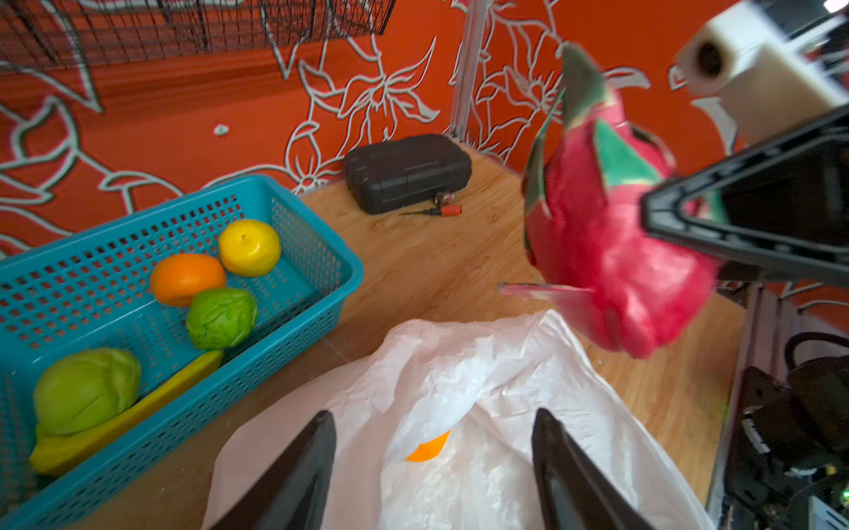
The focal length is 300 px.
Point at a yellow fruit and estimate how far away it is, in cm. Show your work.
Position in the image: (249, 240)
Endpoints: (245, 219), (254, 276)
Span in the image = √((254 − 245)² + (276 − 219)²) = 58 px
True span ≈ 7.5 cm
Distance from the camera = focal length × true span ÷ span in the image = 300 × 7.5 ÷ 58 = 38.8 cm
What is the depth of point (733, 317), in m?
0.495
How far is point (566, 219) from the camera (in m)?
0.151
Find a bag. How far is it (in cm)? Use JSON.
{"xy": [387, 407], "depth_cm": 20.0}
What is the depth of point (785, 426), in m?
0.336
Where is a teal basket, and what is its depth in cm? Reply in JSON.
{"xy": [78, 300], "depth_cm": 34.7}
